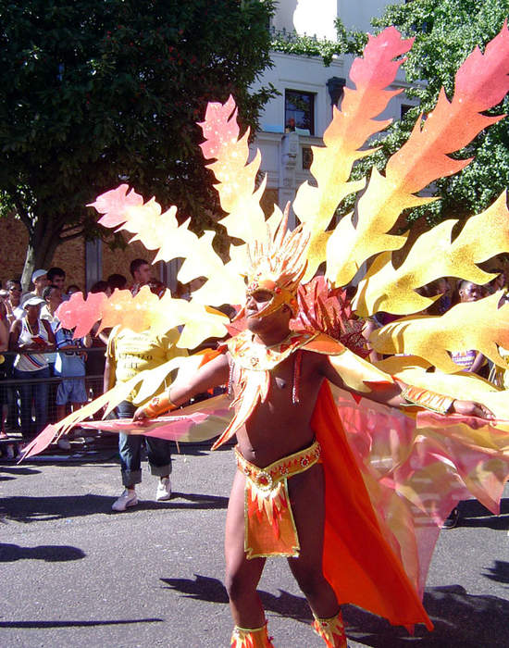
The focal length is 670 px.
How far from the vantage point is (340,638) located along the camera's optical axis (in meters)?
2.72

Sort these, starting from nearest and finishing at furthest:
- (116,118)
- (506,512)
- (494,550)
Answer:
(494,550) < (506,512) < (116,118)

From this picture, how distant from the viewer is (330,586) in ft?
9.45

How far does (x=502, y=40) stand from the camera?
96.7 inches

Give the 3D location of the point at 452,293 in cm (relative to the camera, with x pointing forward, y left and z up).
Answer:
(1162, -342, 52)

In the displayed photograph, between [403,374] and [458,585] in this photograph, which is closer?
[403,374]

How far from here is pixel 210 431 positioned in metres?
3.39

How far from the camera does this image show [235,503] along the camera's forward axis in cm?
276

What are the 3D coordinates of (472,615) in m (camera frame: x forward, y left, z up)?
(3.43, -1.11, -1.49)

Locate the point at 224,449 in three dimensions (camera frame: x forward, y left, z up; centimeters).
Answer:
(745, 33, -139)

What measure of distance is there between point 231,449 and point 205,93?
5.35m

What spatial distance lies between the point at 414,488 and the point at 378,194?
1372mm

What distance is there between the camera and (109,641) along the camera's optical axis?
3160 mm

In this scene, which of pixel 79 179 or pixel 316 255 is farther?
pixel 79 179

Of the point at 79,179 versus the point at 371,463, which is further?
the point at 79,179

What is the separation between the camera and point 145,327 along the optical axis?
3.19 m

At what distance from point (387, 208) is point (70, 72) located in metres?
7.23

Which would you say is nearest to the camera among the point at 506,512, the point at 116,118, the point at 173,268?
the point at 506,512

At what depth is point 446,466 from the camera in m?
3.17

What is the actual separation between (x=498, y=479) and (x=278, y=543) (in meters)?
1.02

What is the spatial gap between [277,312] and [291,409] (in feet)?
1.32

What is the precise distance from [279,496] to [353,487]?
422 millimetres

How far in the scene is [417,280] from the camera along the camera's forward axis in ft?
8.85
